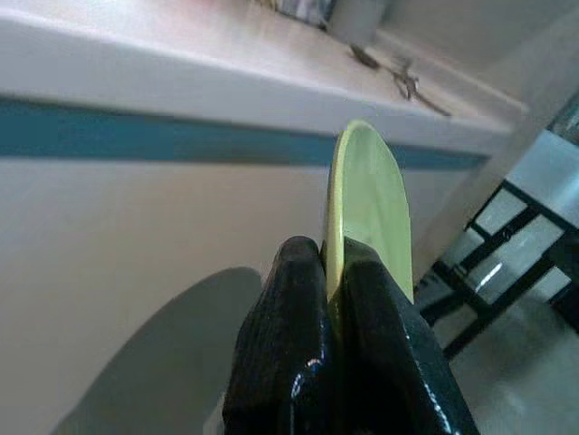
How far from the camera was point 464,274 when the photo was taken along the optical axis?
0.857m

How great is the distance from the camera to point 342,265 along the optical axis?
78mm

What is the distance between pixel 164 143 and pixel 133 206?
54mm

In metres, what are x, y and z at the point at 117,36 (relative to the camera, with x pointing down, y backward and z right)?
(-0.090, -0.180, -0.086)

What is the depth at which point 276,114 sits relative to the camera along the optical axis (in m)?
0.256

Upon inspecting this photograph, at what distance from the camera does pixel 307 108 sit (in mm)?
268

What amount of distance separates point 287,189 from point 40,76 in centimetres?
21.0

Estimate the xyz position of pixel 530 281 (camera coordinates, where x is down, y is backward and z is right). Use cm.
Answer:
(12.2, -71.7, 46.8)

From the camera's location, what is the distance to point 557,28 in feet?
1.519

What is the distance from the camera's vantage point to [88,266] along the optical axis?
0.280 meters

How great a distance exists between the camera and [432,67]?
1.941 feet

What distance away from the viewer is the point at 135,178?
0.815 feet

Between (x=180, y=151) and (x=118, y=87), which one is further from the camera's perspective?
(x=180, y=151)

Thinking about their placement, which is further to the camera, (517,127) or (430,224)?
(430,224)

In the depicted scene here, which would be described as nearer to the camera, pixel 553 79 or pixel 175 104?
pixel 175 104

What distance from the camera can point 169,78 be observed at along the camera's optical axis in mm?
198

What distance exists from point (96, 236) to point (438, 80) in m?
0.543

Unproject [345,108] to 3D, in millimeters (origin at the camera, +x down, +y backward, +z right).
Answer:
(-87, -292, 43)

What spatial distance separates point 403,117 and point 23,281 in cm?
33.6

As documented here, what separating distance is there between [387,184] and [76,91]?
0.561 feet

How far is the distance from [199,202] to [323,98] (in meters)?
0.125

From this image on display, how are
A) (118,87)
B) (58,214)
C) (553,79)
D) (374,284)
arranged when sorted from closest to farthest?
(374,284) < (118,87) < (58,214) < (553,79)

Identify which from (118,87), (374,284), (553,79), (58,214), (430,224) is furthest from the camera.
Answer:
(430,224)
